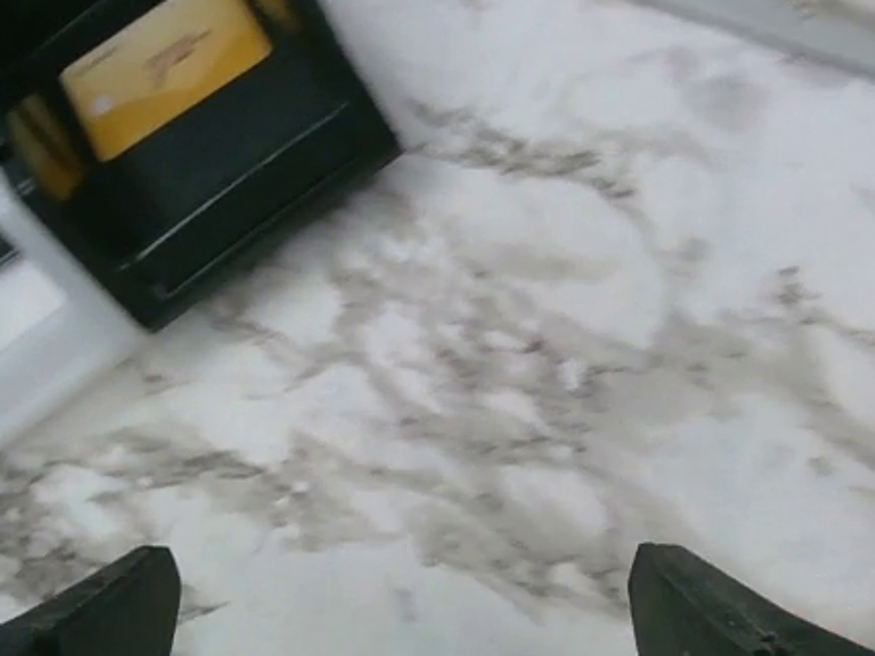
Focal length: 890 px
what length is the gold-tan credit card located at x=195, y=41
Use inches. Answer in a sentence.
I'd say 3 inches.
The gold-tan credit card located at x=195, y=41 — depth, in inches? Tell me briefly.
Depth: 15 inches.
